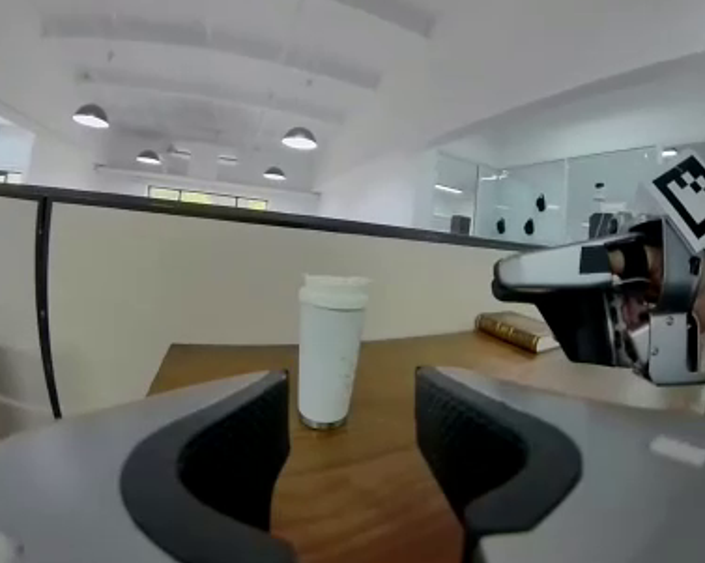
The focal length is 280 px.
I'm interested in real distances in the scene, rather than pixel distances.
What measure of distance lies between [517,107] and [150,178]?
20.353 feet

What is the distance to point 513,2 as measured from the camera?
1.693 m

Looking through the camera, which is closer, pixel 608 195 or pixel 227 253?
pixel 227 253

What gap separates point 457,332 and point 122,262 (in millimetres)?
859

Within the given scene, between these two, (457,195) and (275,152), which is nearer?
(457,195)

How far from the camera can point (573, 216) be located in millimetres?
3254

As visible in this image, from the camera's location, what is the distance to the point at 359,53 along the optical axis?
329.3 centimetres

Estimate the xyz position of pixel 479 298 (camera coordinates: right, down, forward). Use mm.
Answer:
(401, 61, 851)

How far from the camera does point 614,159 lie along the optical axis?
2587 millimetres

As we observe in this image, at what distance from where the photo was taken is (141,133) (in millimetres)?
4464

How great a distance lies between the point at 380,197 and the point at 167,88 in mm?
4179

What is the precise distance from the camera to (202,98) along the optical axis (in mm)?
4015

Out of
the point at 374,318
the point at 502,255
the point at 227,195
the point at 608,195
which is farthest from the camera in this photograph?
the point at 227,195

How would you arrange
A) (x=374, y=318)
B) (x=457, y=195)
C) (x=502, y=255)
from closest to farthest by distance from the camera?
(x=374, y=318)
(x=502, y=255)
(x=457, y=195)

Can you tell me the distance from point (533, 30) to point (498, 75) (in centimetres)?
54.6

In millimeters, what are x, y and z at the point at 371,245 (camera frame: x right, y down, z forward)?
(45, -85, 674)

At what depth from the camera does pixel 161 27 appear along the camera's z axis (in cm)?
254.9

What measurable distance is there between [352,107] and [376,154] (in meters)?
1.261

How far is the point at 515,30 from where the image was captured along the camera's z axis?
1.775m

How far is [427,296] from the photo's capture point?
0.767 meters

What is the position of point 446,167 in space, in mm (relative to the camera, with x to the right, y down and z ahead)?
(1533, -1843, 4202)

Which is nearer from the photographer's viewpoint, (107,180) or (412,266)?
(412,266)

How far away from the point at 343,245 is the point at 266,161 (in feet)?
19.129
